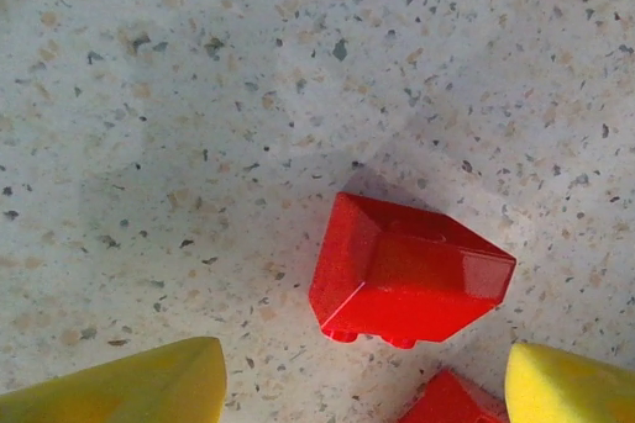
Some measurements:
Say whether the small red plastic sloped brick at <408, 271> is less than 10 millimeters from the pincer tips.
no

